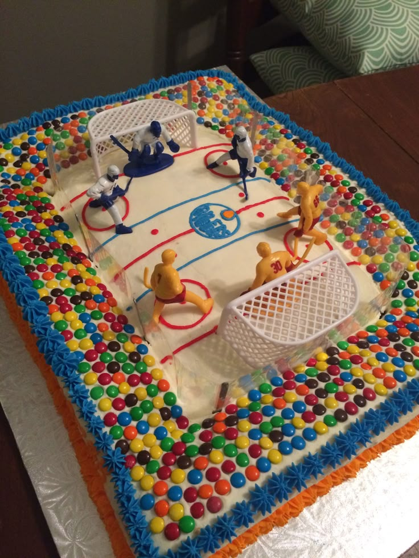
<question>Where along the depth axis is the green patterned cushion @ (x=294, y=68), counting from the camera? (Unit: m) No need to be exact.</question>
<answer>1.53 meters</answer>
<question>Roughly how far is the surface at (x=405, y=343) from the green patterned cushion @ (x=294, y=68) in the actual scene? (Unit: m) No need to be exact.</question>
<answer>0.74 meters</answer>
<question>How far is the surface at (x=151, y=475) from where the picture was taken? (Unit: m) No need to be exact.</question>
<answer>0.92 meters</answer>
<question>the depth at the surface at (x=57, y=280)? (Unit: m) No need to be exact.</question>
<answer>1.05 meters</answer>
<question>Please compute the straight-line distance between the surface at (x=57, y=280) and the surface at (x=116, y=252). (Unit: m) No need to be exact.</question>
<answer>0.10 meters</answer>
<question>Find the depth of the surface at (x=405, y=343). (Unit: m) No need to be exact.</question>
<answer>1.02 meters</answer>
